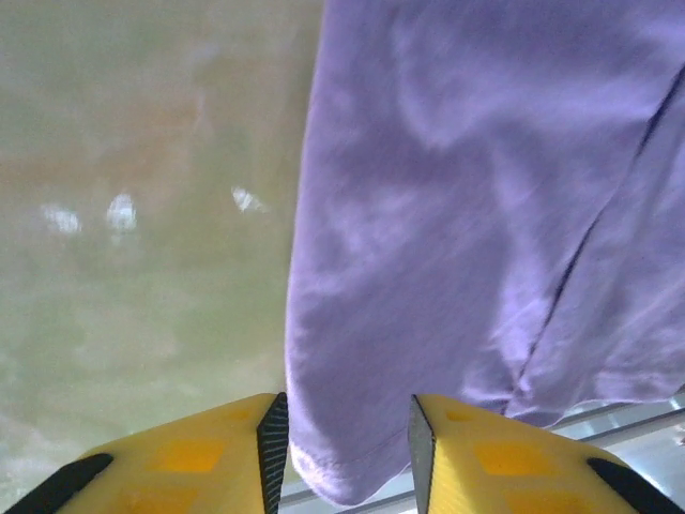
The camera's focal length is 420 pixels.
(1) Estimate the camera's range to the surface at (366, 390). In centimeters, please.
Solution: 16.0 cm
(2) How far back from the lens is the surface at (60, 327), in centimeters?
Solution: 11.2 cm
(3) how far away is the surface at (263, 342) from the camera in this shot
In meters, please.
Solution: 0.137 m
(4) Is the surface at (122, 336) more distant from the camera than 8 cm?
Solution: yes
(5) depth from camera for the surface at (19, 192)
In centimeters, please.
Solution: 9.2 cm
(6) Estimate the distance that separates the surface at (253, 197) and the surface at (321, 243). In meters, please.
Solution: 0.023 m
